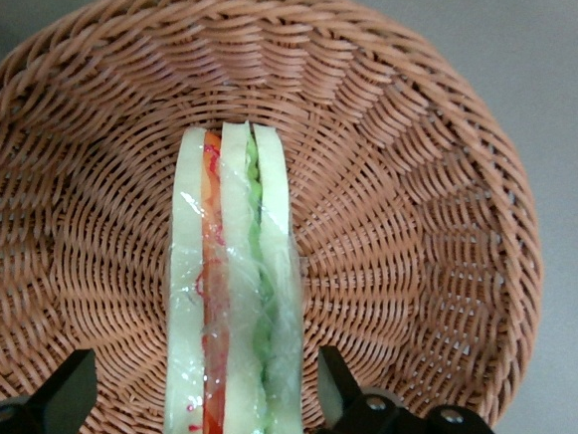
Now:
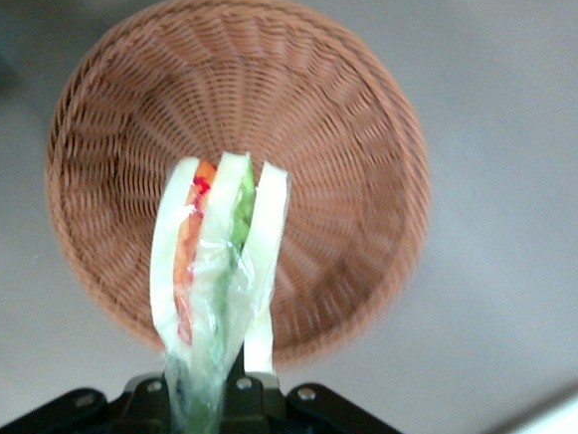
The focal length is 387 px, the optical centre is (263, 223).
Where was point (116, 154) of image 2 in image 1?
[50, 237]
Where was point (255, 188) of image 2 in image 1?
moved
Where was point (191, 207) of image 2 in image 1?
moved
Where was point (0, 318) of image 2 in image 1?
out of view
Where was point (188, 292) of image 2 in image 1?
moved
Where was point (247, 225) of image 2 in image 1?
moved
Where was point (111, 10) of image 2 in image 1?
[33, 24]
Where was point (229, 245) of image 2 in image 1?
moved
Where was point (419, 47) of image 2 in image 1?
[488, 62]
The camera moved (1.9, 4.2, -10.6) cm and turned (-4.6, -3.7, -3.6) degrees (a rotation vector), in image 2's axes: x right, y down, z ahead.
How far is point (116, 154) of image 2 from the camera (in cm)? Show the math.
In image 1: (50, 237)
Lens distortion: small
With the camera's turn undone = (50, 237) rotated by (4.6, 3.7, 3.6) degrees = (82, 194)
Shift in y = 194 − 154 = 40 px
Pixels from centre = 194 − 223 = -29 px
Depth = (focal length × move down − pixels from centre × move ahead) / shift = (387 × 4.2 − (-29) × (-10.6)) / 40 = (1625.4 − 307.4) / 40 = 1318 / 40 = 33.0 cm
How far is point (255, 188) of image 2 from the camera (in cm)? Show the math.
In image 1: it moved, so can't triangulate
Depth ≈ 15.4 cm
